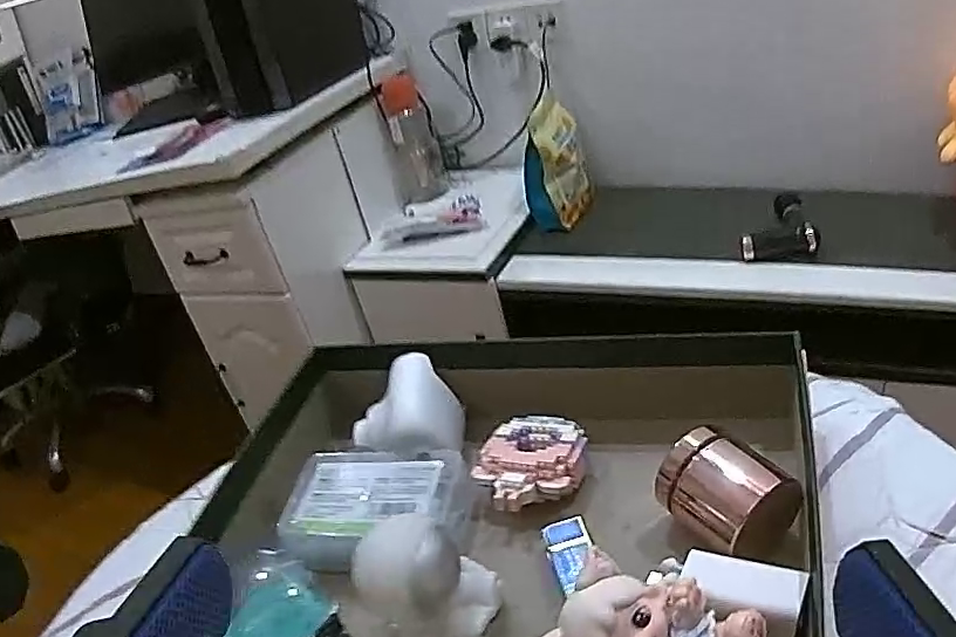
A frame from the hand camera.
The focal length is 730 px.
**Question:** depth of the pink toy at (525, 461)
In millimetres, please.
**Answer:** 346 millimetres

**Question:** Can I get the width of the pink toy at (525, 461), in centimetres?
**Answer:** 5.7 centimetres

